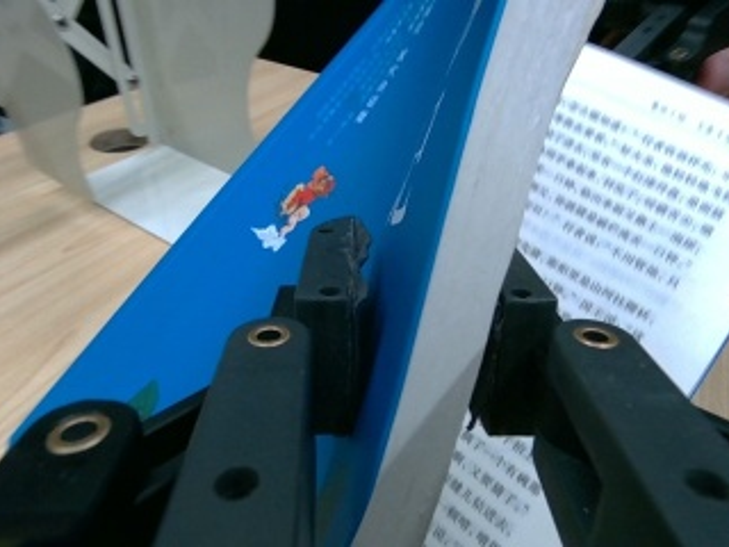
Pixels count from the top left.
the point at 595,76 camera depth (cm) = 16.3
distance between the point at 176,418 and the point at 595,76 (cm) = 16.4
depth at the point at 162,441 (cm) = 6.9
point-to-point distance the point at 101,190–the point at 140,470 (cm) = 34.5
depth at the point at 140,470 (cm) = 6.3
depth reading for the point at 137,67 (cm) = 37.1
